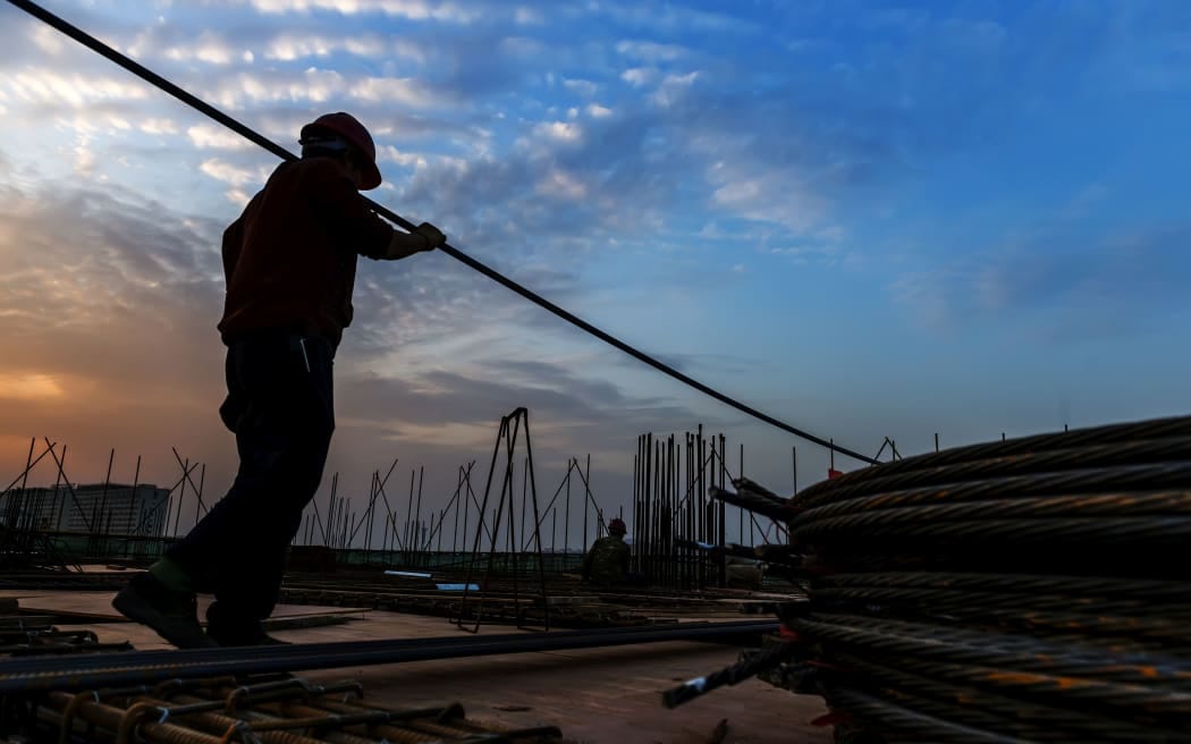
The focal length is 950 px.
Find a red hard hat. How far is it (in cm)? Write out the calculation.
Location: (353, 138)
Endpoints: (323, 115), (380, 178)
Span in the image = sqrt((380 - 323)**2 + (178 - 115)**2) = 85 px
Actual span ~ 30.0 cm
Depth = focal length * actual span / span in the image = 950 * 30.0 / 85 = 335.3 cm
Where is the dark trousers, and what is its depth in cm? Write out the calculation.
Location: (263, 476)
Endpoints: (225, 626), (296, 336)
Span in the image = sqrt((296 - 225)**2 + (626 - 336)**2) = 299 px
Actual span ~ 89.5 cm
Depth = focal length * actual span / span in the image = 950 * 89.5 / 299 = 284.4 cm
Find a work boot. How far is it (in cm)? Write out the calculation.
Location: (162, 610)
Endpoints: (124, 586), (214, 644)
Span in the image = sqrt((214 - 124)**2 + (644 - 586)**2) = 107 px
Actual span ~ 29.6 cm
Depth = focal length * actual span / span in the image = 950 * 29.6 / 107 = 262.8 cm
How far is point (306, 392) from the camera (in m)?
2.838
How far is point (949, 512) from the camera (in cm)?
172.8
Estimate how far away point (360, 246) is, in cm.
307.5
